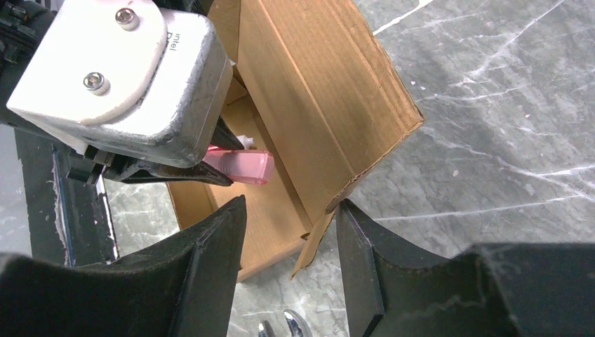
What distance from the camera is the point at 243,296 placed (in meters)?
0.286

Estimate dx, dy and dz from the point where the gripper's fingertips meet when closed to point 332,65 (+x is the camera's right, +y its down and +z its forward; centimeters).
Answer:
(2.0, -6.9, 0.1)

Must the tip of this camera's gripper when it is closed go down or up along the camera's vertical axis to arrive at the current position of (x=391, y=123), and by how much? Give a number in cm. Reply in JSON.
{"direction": "up", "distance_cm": 3.6}

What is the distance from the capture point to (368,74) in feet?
0.429

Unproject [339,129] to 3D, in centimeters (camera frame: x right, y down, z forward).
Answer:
(1.8, -1.8, 15.0)

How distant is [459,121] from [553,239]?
0.376 feet

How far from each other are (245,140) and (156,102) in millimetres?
227

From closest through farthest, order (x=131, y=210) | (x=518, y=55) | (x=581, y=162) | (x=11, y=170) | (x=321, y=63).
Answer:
(x=321, y=63), (x=581, y=162), (x=518, y=55), (x=131, y=210), (x=11, y=170)

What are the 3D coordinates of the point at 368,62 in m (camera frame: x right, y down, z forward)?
(0.028, -0.045, 0.131)

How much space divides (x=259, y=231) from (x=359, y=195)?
0.101m

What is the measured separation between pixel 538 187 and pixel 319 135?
192mm

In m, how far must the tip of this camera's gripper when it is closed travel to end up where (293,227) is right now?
0.142

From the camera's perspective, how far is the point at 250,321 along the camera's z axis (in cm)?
27.8

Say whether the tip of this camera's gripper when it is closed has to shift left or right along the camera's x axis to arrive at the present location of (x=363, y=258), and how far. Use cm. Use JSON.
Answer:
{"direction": "right", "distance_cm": 2.2}

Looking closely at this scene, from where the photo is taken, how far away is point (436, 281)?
43 millimetres

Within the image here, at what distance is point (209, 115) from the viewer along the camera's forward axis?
9.8cm

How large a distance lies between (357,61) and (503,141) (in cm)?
18.7

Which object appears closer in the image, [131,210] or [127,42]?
[127,42]

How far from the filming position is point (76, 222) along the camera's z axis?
364mm

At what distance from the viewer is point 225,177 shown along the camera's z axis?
0.757ft

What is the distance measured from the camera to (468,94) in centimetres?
27.0

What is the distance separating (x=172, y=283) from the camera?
6.5 centimetres

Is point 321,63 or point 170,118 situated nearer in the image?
point 170,118

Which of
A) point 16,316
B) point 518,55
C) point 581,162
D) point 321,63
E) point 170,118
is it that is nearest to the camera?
point 16,316

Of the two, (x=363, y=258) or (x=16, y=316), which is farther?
(x=363, y=258)

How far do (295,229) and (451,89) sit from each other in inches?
7.57

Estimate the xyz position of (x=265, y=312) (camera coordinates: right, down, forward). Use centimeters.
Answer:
(-3.4, 13.2, 27.6)
